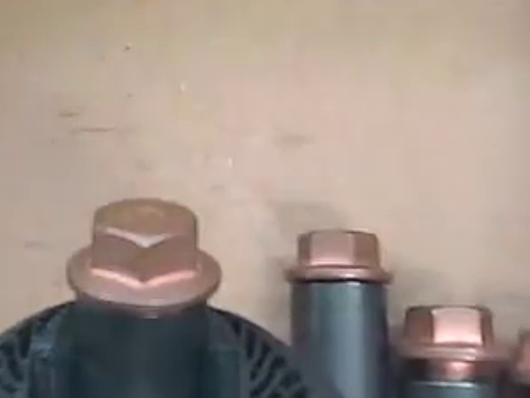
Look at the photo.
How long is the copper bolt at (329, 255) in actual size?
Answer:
About 1.6 cm
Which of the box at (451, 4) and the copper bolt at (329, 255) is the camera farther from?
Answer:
The box
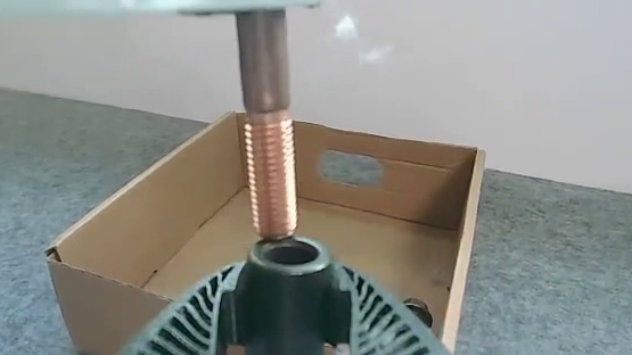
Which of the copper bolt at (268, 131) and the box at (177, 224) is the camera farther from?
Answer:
The box
